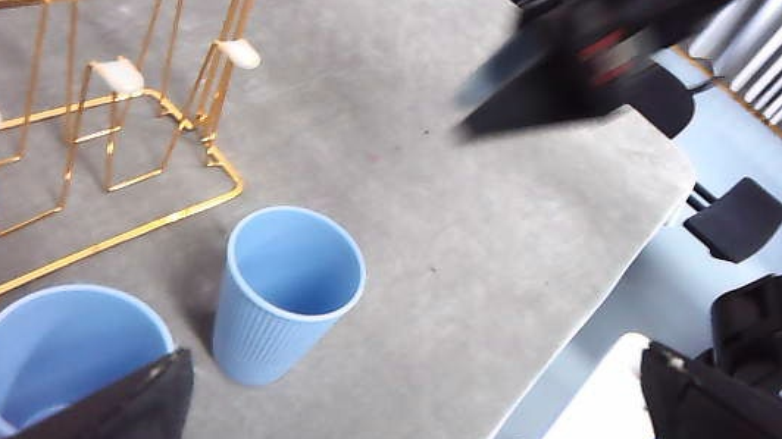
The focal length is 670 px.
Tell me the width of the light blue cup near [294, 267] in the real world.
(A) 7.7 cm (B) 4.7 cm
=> A
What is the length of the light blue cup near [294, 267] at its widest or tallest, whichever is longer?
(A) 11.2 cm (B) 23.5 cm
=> A
